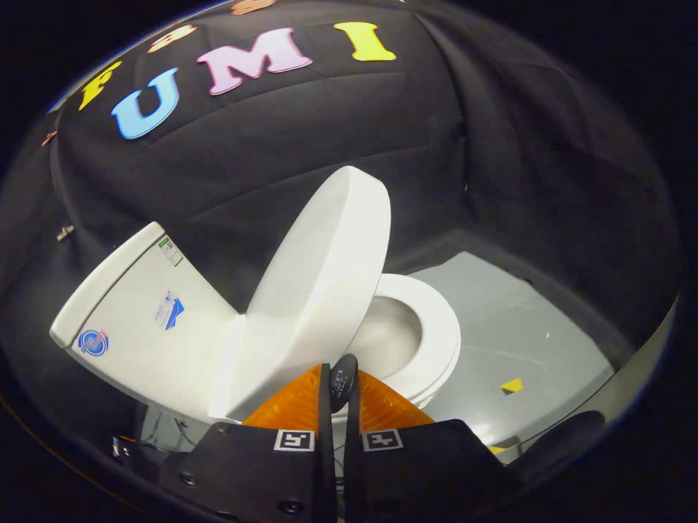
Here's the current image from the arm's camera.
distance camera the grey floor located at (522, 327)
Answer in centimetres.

47.9

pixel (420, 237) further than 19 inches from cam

Yes.

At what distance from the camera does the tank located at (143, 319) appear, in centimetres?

26.0

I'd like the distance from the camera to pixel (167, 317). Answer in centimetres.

31.0

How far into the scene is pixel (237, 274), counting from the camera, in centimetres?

86.4

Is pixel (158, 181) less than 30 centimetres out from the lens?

No.

